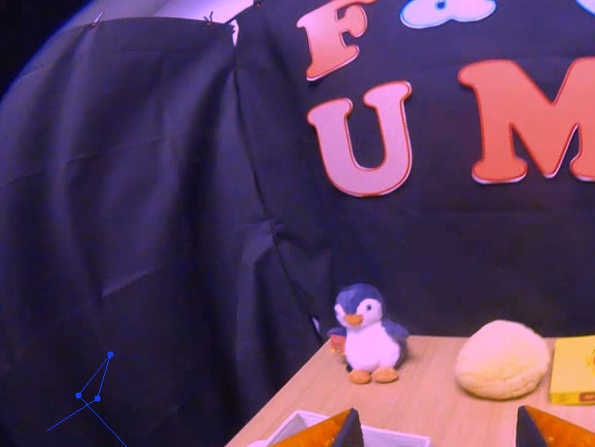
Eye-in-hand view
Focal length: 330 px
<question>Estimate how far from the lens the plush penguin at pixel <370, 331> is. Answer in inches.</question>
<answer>About 24 in</answer>
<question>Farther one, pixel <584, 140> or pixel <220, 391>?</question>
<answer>Pixel <220, 391></answer>
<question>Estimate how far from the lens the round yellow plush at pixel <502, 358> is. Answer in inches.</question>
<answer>About 16 in</answer>
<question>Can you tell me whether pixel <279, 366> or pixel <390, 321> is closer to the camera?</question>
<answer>Pixel <390, 321></answer>
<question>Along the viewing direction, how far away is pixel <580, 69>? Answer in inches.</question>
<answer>About 17 in</answer>
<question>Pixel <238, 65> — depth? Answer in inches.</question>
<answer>About 43 in</answer>
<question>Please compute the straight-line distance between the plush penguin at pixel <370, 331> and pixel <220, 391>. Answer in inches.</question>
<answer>About 24 in</answer>
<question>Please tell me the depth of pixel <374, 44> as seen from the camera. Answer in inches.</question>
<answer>About 29 in</answer>
